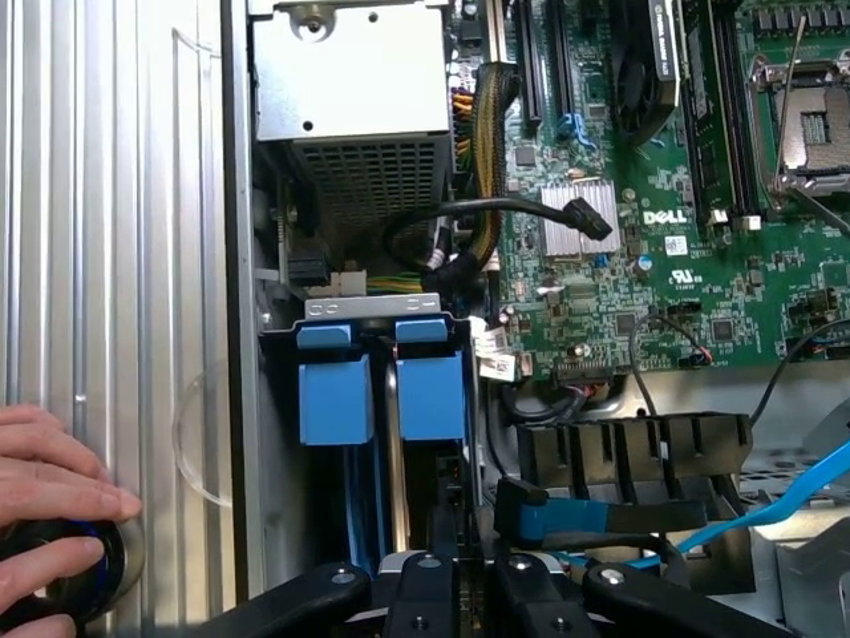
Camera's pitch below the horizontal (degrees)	84
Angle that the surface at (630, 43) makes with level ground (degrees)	86
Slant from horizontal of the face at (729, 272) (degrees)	2
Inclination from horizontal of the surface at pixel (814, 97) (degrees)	2
